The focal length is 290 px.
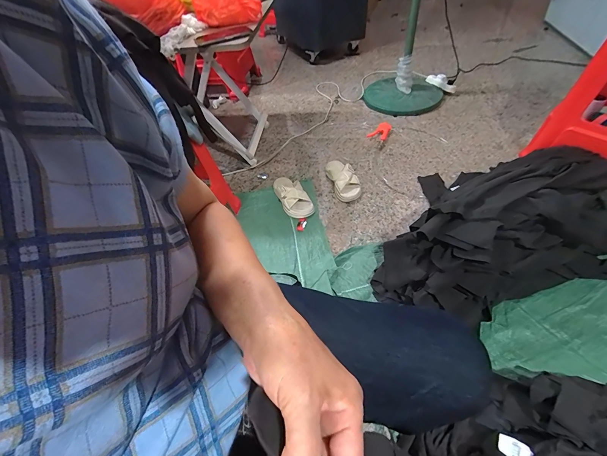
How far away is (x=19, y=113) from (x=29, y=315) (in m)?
0.104

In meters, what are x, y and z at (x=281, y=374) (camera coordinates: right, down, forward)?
(-0.014, 0.093, 0.187)

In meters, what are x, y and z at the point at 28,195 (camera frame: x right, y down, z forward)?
(-0.142, -0.017, 0.152)

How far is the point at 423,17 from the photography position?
81.63 inches

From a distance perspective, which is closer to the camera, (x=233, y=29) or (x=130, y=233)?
(x=130, y=233)

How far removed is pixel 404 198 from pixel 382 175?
0.160 meters

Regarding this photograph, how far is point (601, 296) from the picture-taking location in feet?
2.595

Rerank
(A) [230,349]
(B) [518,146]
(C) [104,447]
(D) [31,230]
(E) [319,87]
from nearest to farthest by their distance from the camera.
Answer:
(D) [31,230] → (C) [104,447] → (A) [230,349] → (B) [518,146] → (E) [319,87]

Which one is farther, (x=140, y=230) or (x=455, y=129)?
(x=455, y=129)

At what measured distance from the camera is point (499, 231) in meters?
0.675

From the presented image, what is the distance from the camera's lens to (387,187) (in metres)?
1.143

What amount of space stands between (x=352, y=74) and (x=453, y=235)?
1518mm

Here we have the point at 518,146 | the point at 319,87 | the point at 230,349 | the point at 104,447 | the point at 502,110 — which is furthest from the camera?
the point at 319,87

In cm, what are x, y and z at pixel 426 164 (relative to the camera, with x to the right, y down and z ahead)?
(50.4, -26.1, 120.8)

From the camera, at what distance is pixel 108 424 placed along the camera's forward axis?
187 mm

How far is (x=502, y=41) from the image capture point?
83.82 inches

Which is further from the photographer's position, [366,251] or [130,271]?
[366,251]

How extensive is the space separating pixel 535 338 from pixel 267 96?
5.384ft

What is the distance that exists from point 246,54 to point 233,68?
0.165m

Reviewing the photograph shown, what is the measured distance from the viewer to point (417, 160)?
121.8cm

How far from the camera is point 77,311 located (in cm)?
16.2

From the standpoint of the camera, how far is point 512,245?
0.691 meters

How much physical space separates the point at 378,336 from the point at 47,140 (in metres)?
0.352
